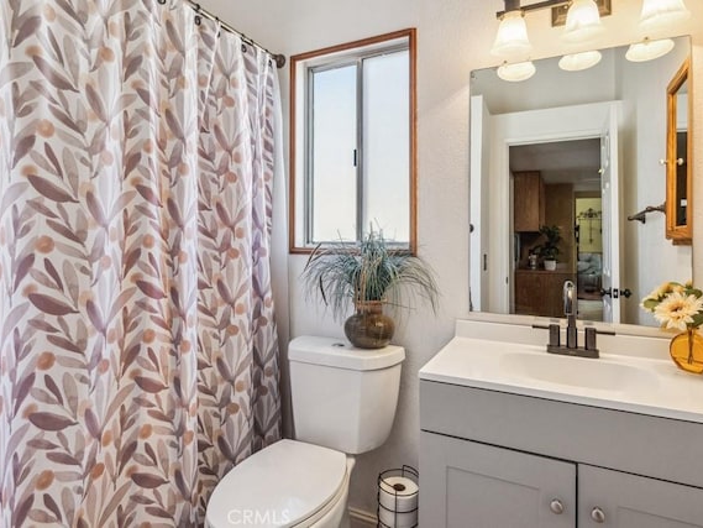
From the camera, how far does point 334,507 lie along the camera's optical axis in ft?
4.05

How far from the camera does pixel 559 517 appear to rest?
99 cm

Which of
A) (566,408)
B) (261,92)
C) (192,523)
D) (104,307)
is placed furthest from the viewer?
(261,92)

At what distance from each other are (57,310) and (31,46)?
2.16 feet

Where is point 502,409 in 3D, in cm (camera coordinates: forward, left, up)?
(105, -39, -38)

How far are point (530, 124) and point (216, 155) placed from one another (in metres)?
1.17

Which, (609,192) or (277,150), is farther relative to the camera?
(277,150)

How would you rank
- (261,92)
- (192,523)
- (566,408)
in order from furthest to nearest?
(261,92) → (192,523) → (566,408)

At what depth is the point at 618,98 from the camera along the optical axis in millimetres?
1364

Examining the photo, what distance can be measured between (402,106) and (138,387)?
1440 mm

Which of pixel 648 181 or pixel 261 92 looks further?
pixel 261 92

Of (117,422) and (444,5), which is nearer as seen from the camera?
(117,422)

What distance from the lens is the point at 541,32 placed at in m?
1.45

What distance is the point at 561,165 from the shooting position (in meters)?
1.44

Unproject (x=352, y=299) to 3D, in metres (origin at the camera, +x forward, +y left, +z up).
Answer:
(1.69, -0.01, -0.15)

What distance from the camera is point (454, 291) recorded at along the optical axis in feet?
5.22

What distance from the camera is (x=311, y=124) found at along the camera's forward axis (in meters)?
1.97

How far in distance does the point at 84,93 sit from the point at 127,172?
23 cm

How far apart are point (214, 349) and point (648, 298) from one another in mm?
1470

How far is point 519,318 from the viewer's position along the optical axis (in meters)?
1.49

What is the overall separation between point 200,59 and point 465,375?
140 cm

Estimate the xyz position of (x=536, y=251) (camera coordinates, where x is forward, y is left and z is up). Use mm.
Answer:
(1465, -667, 44)

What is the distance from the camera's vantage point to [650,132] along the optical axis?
1.33 m
